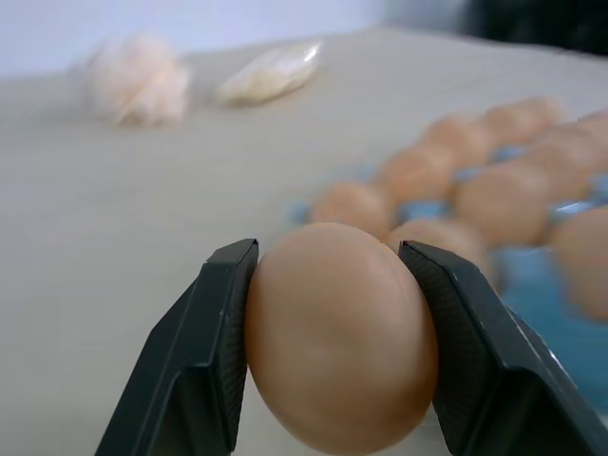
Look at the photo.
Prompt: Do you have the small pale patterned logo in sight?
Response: Nope

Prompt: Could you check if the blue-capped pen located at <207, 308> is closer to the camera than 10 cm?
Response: This photo doesn't show any blue-capped pen.

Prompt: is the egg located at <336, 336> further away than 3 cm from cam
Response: Yep

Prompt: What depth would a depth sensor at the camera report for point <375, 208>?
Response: ~17.8 cm

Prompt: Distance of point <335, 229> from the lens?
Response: ~8.5 cm

